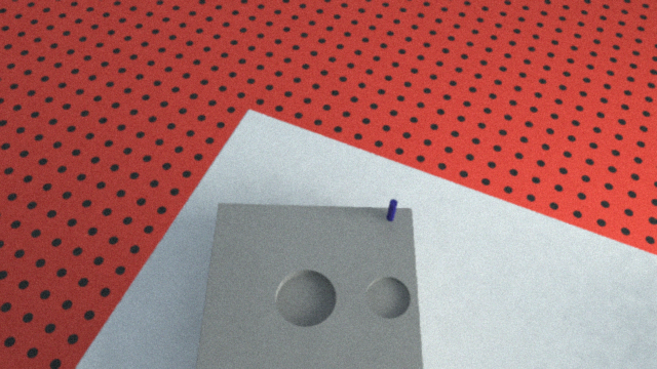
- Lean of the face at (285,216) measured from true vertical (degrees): 90
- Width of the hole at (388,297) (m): 0.04
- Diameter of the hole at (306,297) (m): 0.05
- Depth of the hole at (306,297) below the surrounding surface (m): 0.01
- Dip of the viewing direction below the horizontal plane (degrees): 57
